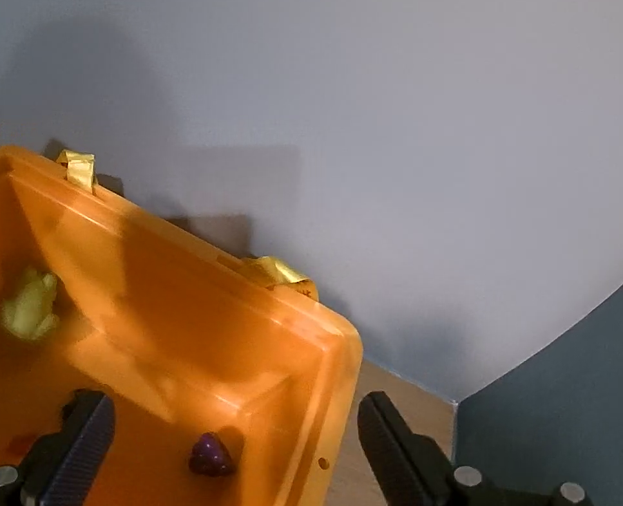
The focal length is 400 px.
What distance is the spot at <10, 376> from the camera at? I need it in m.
0.243 m.
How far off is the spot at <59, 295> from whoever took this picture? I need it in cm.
30.3 cm.
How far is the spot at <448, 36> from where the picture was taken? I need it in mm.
249 mm.
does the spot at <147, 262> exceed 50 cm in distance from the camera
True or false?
False.
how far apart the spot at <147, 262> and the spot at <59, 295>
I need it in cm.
11.9 cm.
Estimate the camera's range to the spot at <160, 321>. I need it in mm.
297 mm.
